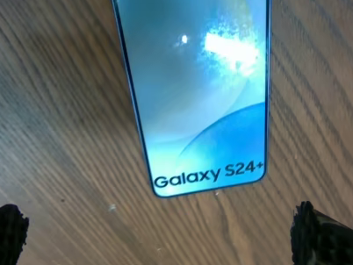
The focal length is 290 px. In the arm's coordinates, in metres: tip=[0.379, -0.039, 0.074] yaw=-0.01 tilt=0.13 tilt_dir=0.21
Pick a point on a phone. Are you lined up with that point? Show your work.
Phone: pixel (192, 76)
Going straight down, the gripper lands at: (144, 126)
Offset right in the image ≈ 0.026 m
Offset up in the image ≈ 0.029 m
Image right, in the arm's axes = (cos(yaw), sin(yaw)) = (cos(-0.01), sin(-0.01)) = (1.000, -0.010)
Image up, in the arm's axes = (-sin(yaw), cos(yaw)) = (0.010, 1.000)
Move = offset right · image right + offset up · image up = 0.026 · (1.000, -0.010) + 0.029 · (0.010, 1.000) = (0.026, 0.029) m
New position = tip + move = (0.379, -0.039) + (0.026, 0.029) = (0.405, -0.010) m
Distance to move = √(0.026² + 0.029²) = 0.039 m
Lined up (within 0.02 m)? 0.039 ≥ 0.02, so no
